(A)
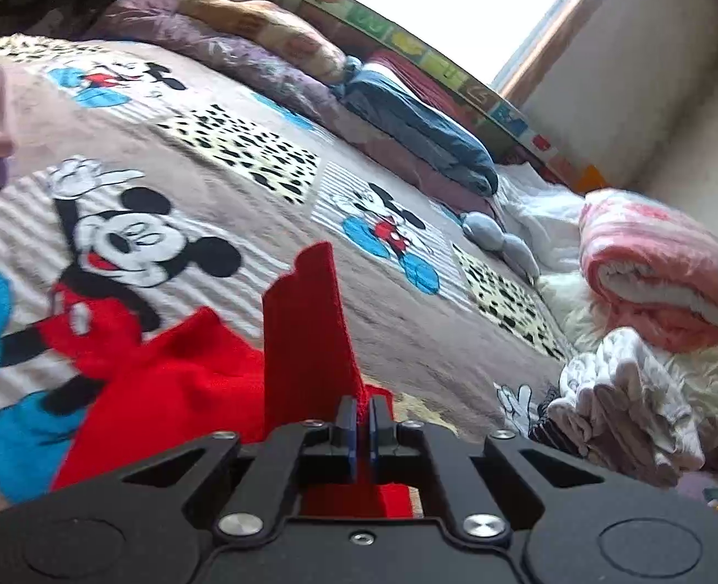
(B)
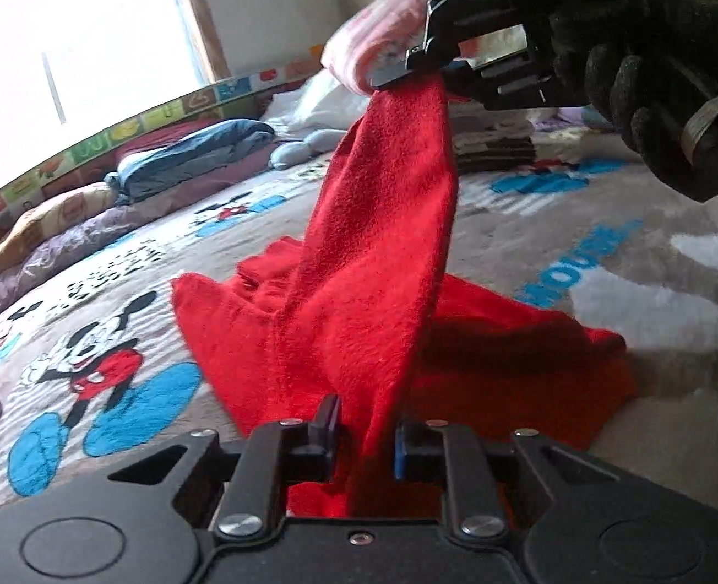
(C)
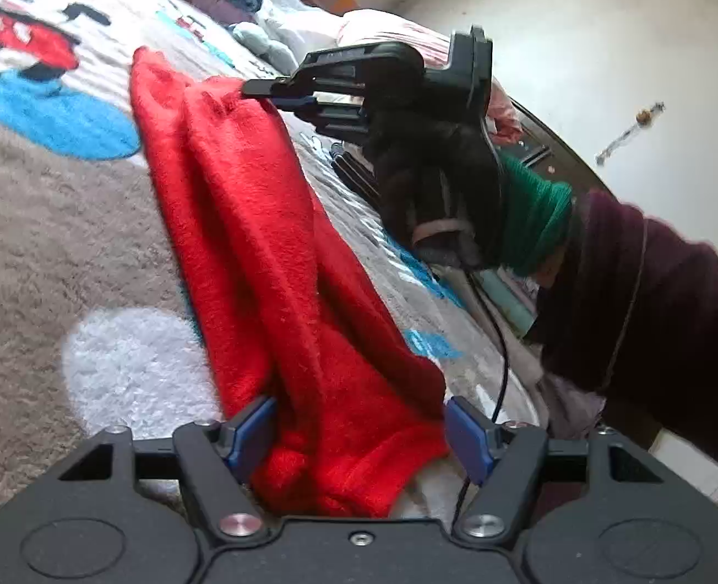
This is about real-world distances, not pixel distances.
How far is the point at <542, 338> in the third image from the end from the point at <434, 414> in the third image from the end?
Approximately 46.1 centimeters.

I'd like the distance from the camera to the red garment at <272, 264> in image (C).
Approximately 17.5 centimeters.

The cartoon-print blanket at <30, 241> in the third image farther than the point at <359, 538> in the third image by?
Approximately 4.9 centimeters.

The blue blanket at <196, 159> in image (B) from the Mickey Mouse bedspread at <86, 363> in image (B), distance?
Approximately 101.6 centimeters.

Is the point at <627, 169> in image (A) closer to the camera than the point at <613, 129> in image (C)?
No.

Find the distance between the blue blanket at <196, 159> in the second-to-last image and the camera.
Approximately 121.3 centimeters.

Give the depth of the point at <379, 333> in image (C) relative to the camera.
Approximately 24.9 centimeters.

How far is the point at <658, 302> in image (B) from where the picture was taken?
Approximately 21.5 centimeters.

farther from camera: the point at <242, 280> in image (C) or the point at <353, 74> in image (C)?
The point at <353, 74> in image (C).

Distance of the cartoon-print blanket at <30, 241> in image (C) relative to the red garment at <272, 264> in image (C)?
Approximately 10.2 centimeters.

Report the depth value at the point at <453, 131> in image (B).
Approximately 56.0 centimeters.

